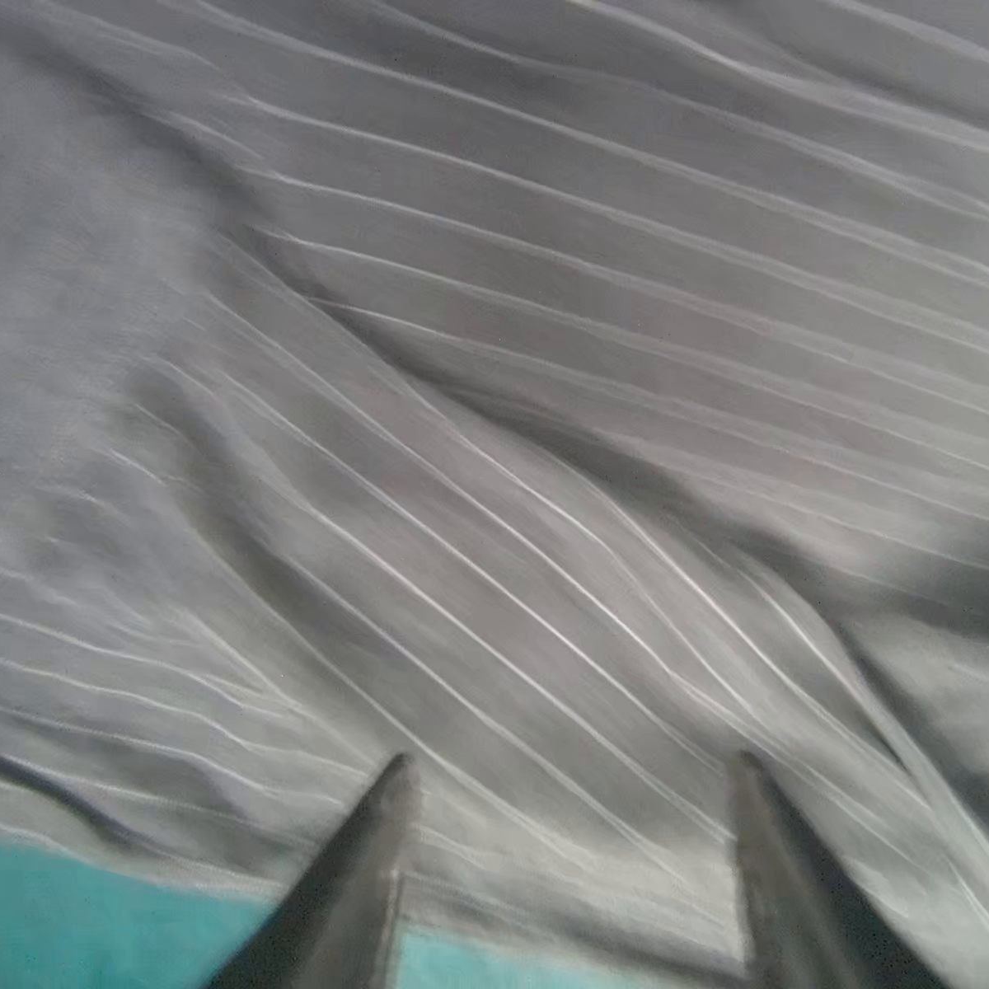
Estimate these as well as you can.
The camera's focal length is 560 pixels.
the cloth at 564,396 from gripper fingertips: 3.2 in
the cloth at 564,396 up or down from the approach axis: up
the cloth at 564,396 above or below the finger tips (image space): above
